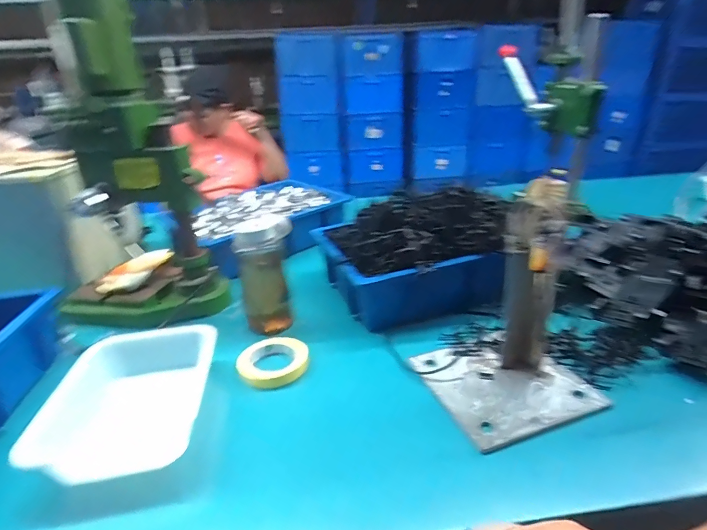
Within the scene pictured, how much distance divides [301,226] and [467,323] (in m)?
0.548

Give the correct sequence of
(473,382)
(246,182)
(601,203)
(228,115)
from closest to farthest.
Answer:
(473,382), (601,203), (228,115), (246,182)

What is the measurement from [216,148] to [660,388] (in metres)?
1.530

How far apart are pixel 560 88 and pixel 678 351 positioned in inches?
32.18

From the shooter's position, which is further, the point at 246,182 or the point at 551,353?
the point at 246,182

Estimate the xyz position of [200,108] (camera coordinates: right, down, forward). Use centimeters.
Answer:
(-55.0, -56.5, 145.9)

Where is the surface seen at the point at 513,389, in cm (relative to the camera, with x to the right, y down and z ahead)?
(22.0, 17.1, 55.6)

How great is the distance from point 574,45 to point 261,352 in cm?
114.2

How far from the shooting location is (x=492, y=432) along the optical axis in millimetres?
492

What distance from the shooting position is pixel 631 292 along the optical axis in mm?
677

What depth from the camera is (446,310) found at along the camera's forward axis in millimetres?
750

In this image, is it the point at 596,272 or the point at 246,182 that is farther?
the point at 246,182

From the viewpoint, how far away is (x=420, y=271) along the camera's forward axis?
2.302 feet

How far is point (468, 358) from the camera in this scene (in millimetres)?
622

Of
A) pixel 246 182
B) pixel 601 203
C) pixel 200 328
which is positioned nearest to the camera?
pixel 200 328

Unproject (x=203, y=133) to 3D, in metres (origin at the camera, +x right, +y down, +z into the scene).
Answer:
(-0.566, -0.498, 1.532)

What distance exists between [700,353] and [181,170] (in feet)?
2.869

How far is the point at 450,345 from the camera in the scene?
658 mm

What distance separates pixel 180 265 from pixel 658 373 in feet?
2.736

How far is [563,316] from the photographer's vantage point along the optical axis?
27.84 inches

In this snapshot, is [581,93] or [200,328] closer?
[200,328]

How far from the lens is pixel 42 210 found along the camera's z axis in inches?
51.04

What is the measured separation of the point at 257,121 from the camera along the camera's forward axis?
59.22 inches
